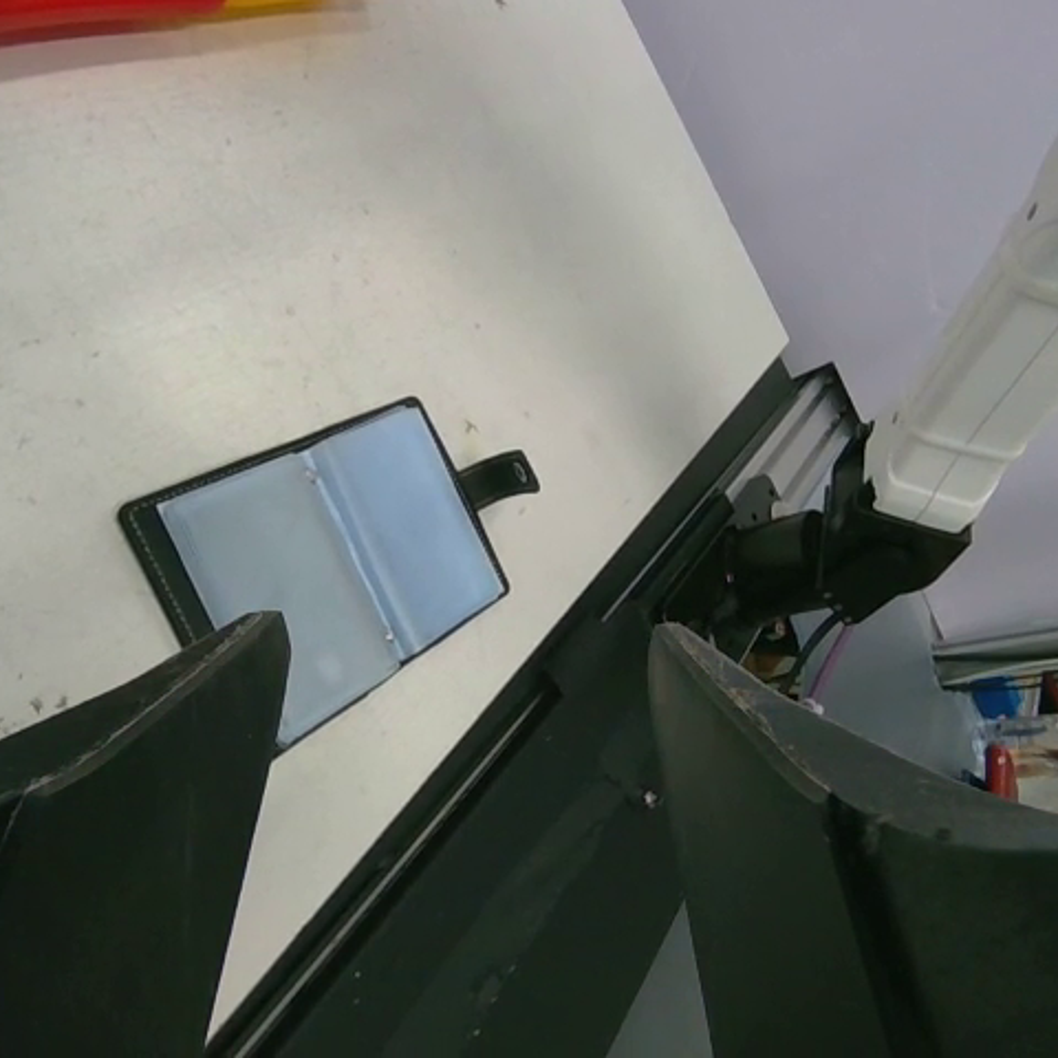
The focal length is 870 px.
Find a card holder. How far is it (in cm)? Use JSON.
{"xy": [344, 530], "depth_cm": 35.5}
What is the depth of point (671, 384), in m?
0.58
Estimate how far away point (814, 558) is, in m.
0.51
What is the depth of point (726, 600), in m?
0.54
